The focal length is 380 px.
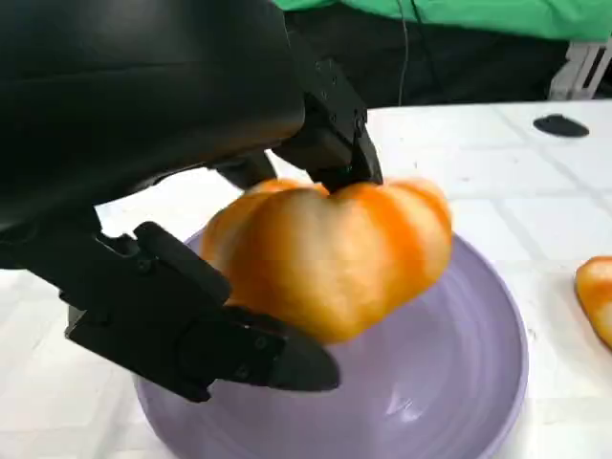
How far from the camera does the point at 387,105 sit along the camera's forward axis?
67.2 cm

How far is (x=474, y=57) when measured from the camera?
62.2 cm

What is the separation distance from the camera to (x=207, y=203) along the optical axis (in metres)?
0.327

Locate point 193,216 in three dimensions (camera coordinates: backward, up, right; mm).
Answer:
(-311, 12, -97)

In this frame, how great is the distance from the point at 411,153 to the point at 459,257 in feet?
0.621

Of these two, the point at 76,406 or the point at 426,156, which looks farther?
the point at 426,156

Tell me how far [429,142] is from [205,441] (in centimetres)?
36.4

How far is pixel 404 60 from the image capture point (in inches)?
24.71

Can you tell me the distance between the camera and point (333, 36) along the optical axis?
1.993 feet

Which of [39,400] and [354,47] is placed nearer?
[39,400]

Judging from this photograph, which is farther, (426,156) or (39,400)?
(426,156)

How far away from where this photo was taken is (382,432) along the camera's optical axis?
0.552 ft

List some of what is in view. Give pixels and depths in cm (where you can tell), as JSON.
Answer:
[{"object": "bread", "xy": [335, 252]}, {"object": "green cloth", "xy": [478, 14], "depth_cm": 58.4}]

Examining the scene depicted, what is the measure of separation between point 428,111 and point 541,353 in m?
0.357

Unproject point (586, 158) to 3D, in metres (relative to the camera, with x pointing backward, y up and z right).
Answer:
(-0.383, 0.075, 0.284)

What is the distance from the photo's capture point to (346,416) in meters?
0.175

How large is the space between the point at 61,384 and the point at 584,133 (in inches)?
21.13

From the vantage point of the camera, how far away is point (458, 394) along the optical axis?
0.575ft
